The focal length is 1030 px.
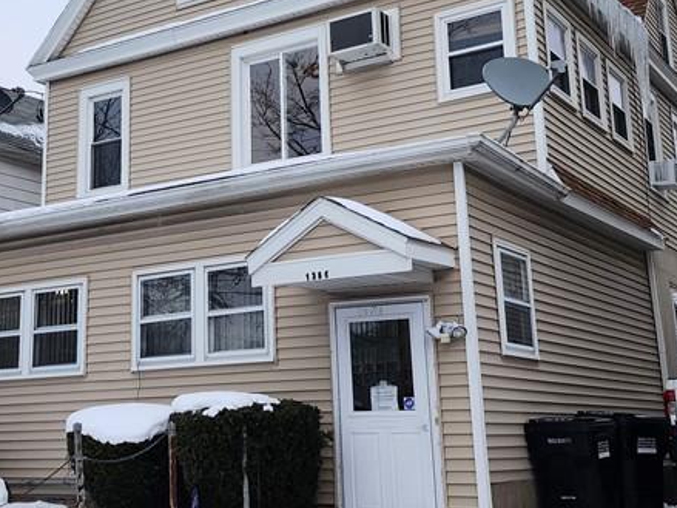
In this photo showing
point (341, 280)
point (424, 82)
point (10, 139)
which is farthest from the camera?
point (10, 139)

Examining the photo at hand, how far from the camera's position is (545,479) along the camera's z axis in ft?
33.9

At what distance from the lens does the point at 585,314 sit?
42.1ft

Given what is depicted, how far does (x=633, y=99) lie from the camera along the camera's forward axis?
15663 millimetres

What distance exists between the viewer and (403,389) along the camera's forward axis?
10062 mm

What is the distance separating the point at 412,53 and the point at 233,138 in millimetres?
2556

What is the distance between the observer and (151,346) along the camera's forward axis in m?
11.7

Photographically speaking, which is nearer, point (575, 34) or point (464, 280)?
point (464, 280)

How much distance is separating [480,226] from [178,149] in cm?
499

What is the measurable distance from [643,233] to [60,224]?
7.78m

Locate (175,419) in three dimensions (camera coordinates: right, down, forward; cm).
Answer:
(-152, 151, 952)

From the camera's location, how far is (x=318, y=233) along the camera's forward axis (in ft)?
31.8

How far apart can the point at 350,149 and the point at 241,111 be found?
1772mm

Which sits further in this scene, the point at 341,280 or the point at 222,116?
the point at 222,116

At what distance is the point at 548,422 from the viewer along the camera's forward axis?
10275 millimetres

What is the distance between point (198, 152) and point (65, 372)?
3.34 m

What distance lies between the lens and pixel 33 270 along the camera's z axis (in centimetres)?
1268

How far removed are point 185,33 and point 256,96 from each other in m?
1.43

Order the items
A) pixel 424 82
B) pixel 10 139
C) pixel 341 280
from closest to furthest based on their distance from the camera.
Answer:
pixel 341 280, pixel 424 82, pixel 10 139

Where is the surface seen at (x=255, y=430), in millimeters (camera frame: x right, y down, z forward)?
(-770, 1580, 9455)

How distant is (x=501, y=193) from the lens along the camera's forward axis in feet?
35.5

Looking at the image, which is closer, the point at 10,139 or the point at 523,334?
the point at 523,334

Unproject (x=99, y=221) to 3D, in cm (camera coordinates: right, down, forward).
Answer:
(-288, -39, 1214)
